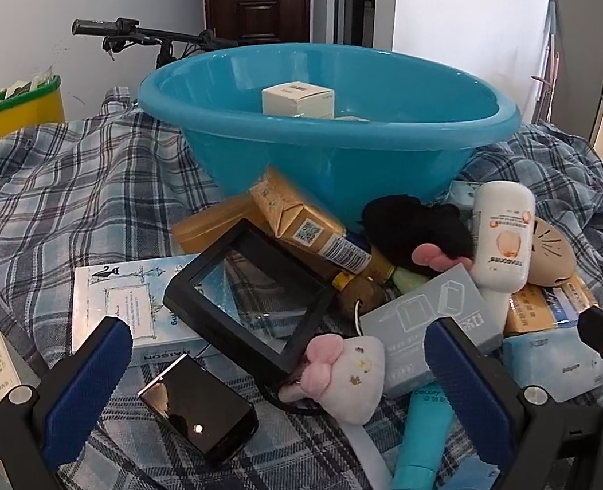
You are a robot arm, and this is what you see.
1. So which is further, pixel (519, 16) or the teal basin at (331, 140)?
That would be pixel (519, 16).
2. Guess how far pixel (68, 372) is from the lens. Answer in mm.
70 mm, roughly.
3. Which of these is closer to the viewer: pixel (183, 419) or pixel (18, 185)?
Pixel (183, 419) is in front.
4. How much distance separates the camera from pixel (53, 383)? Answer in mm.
65 mm.
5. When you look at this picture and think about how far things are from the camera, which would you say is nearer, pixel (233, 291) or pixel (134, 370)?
That's pixel (134, 370).
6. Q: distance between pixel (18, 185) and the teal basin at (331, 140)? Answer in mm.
I get 357 mm.
